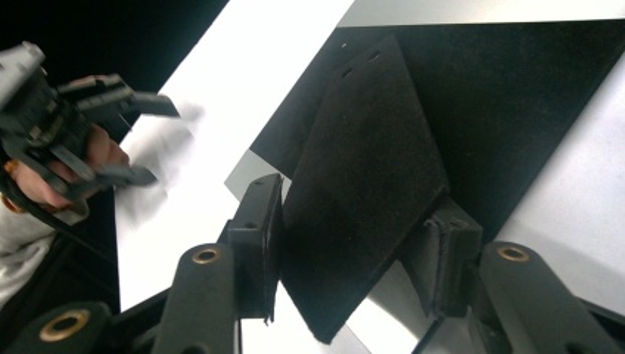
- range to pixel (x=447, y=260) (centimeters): 6.5
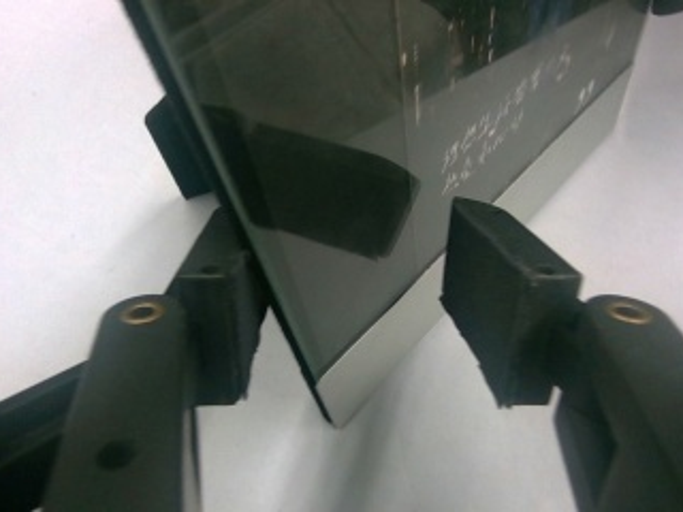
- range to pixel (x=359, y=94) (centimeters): 7.8
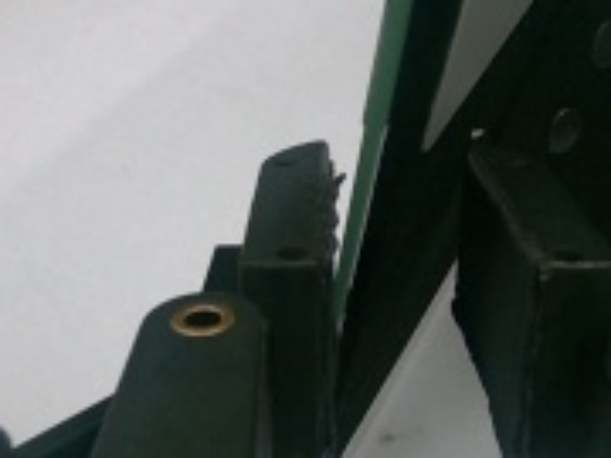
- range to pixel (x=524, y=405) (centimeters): 8.3
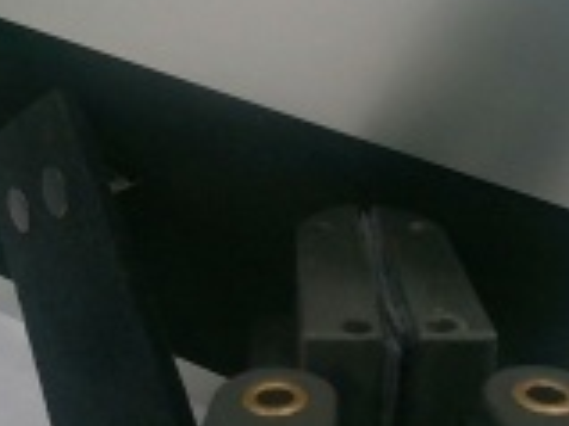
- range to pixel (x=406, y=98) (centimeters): 10.4
